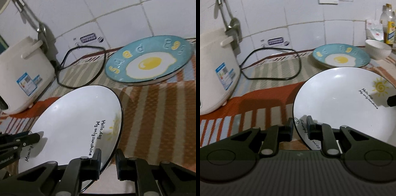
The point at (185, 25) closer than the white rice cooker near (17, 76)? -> Yes.
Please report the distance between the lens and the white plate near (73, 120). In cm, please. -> Looks like 24 cm.
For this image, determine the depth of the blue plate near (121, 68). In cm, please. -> Approximately 35 cm.
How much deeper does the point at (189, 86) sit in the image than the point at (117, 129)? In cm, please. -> 4 cm behind.
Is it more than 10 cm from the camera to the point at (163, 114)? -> Yes.
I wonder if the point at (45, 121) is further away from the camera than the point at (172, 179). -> Yes.
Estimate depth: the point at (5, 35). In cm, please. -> Its depth is about 59 cm.
